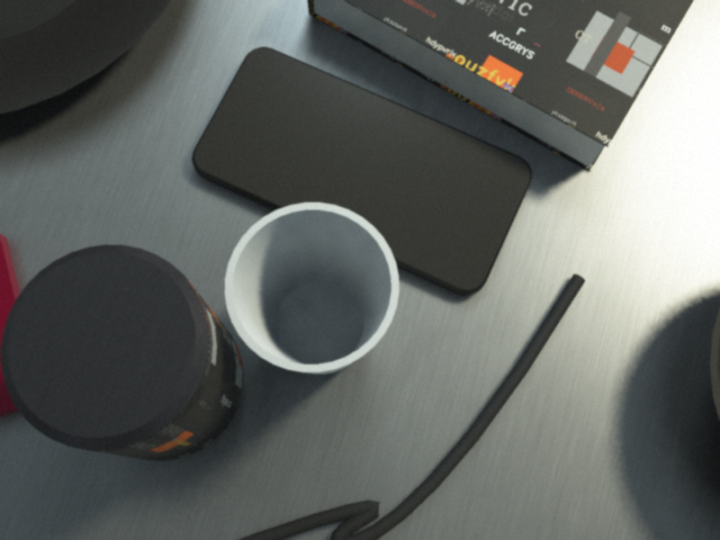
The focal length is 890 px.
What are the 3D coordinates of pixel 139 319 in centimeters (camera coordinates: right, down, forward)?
(-7.8, 1.8, 31.4)

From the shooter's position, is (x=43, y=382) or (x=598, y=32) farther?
(x=598, y=32)

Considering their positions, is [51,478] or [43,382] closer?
[43,382]

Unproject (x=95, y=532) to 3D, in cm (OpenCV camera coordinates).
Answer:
(-12.0, 11.9, 40.1)

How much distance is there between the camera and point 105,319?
314 millimetres

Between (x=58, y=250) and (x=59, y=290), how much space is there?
0.411ft

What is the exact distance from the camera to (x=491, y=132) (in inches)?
17.71

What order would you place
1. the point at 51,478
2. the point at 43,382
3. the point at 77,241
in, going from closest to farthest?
the point at 43,382 < the point at 51,478 < the point at 77,241

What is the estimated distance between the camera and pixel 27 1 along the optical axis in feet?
1.52

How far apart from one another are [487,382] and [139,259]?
7.11 inches

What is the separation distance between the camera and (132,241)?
1.427 feet

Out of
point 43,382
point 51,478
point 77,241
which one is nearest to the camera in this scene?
point 43,382

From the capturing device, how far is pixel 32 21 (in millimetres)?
459

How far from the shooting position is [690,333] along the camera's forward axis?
42.5 cm

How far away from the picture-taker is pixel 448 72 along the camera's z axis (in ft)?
1.44

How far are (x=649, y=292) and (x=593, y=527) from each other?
0.12 meters

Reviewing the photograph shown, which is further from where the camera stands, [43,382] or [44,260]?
[44,260]

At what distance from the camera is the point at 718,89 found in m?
0.46

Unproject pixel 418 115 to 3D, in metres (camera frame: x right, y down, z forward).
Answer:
(0.029, -0.077, 0.443)

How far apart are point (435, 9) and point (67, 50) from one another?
0.604ft

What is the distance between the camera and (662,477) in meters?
0.41

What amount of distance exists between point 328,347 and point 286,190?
80 mm

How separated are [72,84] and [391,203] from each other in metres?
0.16
